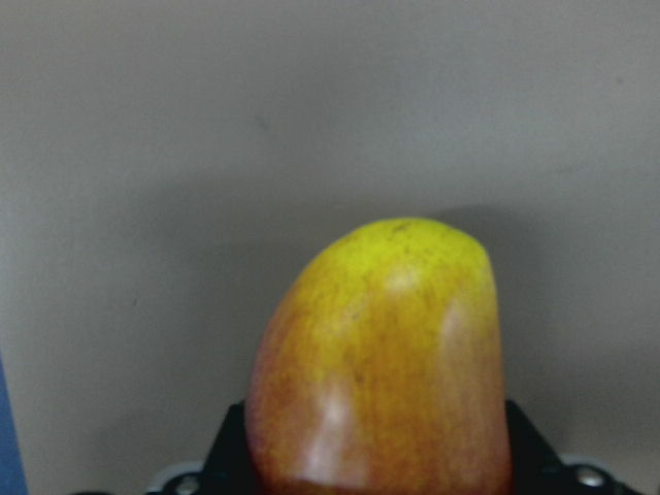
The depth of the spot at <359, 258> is 12.3cm.
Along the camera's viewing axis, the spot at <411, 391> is 11.3cm out.
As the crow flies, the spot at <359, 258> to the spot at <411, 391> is 3.5cm.
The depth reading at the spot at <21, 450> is 14.6cm.
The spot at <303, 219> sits 14.4cm from the camera.
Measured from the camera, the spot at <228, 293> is 14.4cm away.
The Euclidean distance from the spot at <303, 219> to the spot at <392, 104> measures 4.3cm.
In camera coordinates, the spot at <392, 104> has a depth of 14.3cm.
